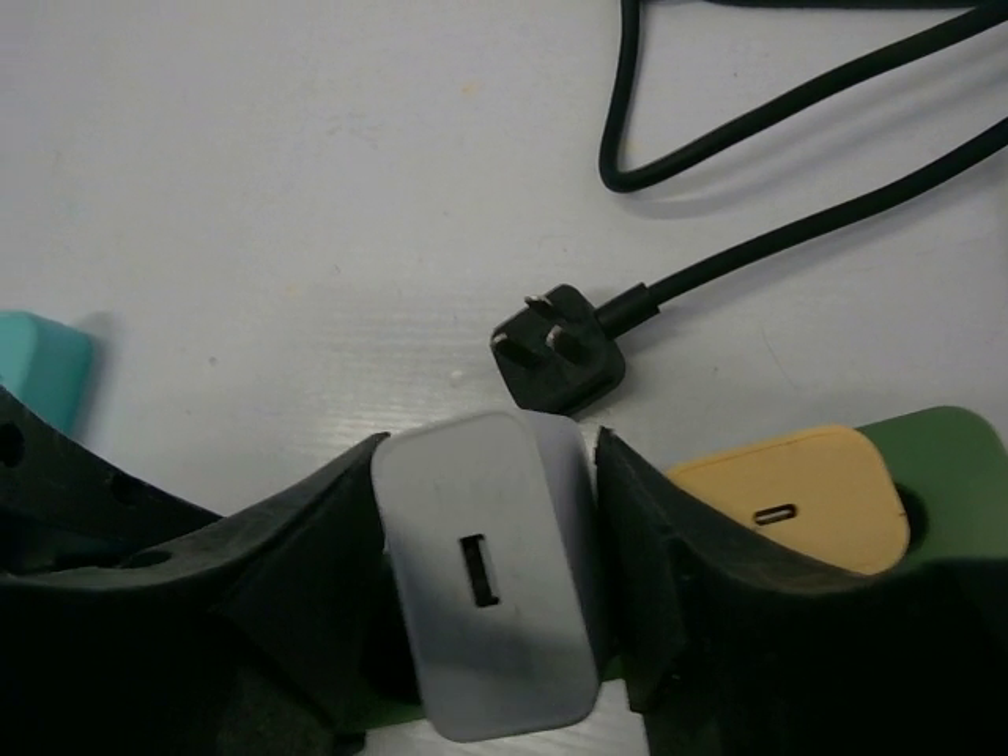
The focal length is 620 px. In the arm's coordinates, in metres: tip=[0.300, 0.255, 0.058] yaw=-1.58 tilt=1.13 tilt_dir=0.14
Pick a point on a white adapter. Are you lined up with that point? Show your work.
White adapter: pixel (484, 495)
Spot straight below the gripper: (494, 451)
Gap right in the picture ≈ 0.012 m
Gap up in the picture ≈ -0.013 m
Picture right, in the arm's axes = (cos(yaw), sin(yaw)) = (cos(-1.58), sin(-1.58)) = (-0.009, -1.000)
Picture up, in the arm's axes = (-sin(yaw), cos(yaw)) = (1.000, -0.009)
Move = gap right × picture right + gap up × picture up = 0.012 × (-0.009, -1.000) + (-0.013) × (1.000, -0.009) = (-0.013, -0.012) m
New position = tip + move = (0.300, 0.255) + (-0.013, -0.012) = (0.287, 0.243) m
Distance to move = √((-0.013)² + (-0.012)²) = 0.018 m
Lined up (within 0.02 m)? 0.018 < 0.02, so yes
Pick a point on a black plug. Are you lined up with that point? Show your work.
Black plug: pixel (558, 355)
Spot straight below the gripper: (494, 451)
Gap right in the picture ≈ 0.007 m
Gap up in the picture ≈ 0.033 m
Picture right, in the arm's axes = (cos(yaw), sin(yaw)) = (cos(-1.58), sin(-1.58)) = (-0.009, -1.000)
Picture up, in the arm's axes = (-sin(yaw), cos(yaw)) = (1.000, -0.009)
Move = gap right × picture right + gap up × picture up = 0.007 × (-0.009, -1.000) + 0.033 × (1.000, -0.009) = (0.033, -0.007) m
New position = tip + move = (0.300, 0.255) + (0.033, -0.007) = (0.333, 0.248) m
Distance to move = √(0.033² + (-0.007)²) = 0.034 m
Lined up (within 0.02 m)? 0.034 ≥ 0.02, so no
